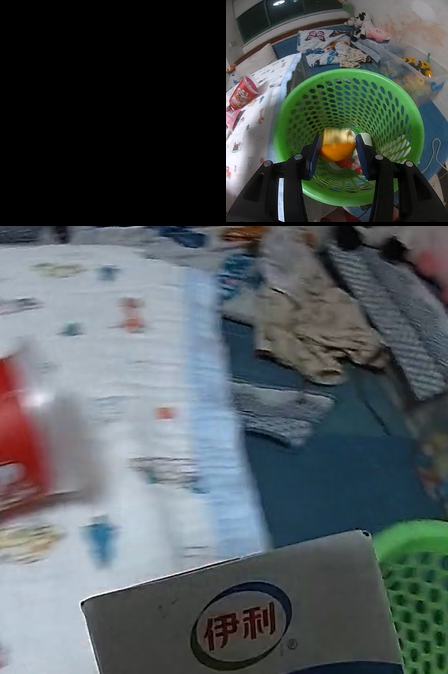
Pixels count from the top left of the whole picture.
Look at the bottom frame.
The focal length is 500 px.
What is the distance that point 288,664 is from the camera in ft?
0.298

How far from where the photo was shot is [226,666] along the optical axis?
0.299 feet

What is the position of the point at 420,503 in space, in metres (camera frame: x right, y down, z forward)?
(0.343, 0.084, 0.825)

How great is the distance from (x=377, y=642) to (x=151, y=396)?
0.928 feet

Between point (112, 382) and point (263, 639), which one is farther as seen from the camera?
point (112, 382)

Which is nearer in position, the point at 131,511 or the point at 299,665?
the point at 299,665

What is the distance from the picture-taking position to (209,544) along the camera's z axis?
282 mm

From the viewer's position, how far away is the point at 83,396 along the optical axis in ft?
1.093

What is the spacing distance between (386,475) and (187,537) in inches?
25.09

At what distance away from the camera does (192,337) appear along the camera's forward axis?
412mm

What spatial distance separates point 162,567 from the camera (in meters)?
0.264

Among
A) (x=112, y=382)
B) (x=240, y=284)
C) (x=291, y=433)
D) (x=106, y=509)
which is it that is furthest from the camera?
(x=240, y=284)

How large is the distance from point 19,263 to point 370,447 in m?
0.663

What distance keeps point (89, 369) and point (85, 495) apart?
0.112m

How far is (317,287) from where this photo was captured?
1036mm

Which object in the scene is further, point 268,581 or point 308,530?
point 308,530

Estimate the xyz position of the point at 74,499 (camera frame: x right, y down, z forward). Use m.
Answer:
(-0.086, 0.025, 0.278)

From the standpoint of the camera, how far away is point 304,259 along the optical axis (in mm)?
1047

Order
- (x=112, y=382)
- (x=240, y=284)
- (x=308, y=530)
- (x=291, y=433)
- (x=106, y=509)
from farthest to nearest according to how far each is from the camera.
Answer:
1. (x=240, y=284)
2. (x=291, y=433)
3. (x=308, y=530)
4. (x=112, y=382)
5. (x=106, y=509)

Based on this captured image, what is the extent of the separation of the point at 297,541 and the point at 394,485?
24.9 centimetres

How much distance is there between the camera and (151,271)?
0.466 meters

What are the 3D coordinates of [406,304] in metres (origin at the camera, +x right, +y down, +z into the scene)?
(0.380, -0.329, 1.003)

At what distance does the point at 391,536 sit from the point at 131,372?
215 mm
